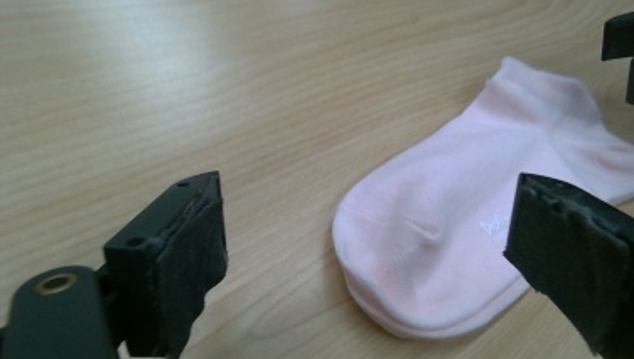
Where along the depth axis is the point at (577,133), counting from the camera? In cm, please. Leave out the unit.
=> 19.6
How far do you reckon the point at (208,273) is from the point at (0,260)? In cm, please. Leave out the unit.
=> 8.1
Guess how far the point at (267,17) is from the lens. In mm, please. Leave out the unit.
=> 233
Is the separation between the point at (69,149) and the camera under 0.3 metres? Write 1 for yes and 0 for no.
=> 1
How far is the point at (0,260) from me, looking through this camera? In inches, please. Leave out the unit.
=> 4.7
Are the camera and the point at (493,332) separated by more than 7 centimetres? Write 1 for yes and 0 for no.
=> 1
